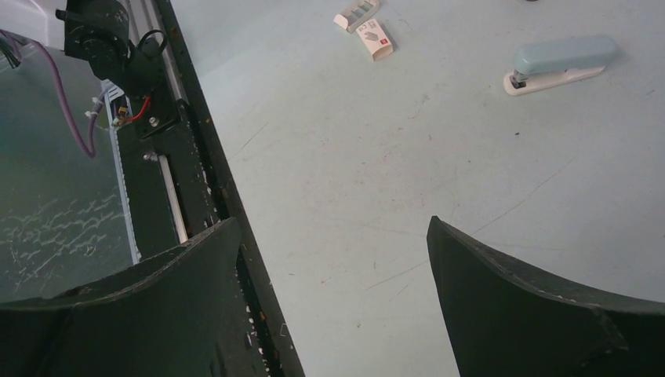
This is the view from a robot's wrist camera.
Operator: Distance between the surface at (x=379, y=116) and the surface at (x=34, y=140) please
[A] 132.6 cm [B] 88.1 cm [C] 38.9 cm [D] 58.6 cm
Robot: D
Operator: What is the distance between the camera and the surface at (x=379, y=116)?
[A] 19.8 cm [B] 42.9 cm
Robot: B
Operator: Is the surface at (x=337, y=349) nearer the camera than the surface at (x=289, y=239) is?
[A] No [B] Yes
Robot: B
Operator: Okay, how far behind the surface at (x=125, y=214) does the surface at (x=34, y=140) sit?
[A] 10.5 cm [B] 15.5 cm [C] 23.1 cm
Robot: A
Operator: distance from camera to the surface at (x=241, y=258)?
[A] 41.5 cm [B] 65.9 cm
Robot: A
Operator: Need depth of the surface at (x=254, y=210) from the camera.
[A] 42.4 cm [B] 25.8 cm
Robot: A
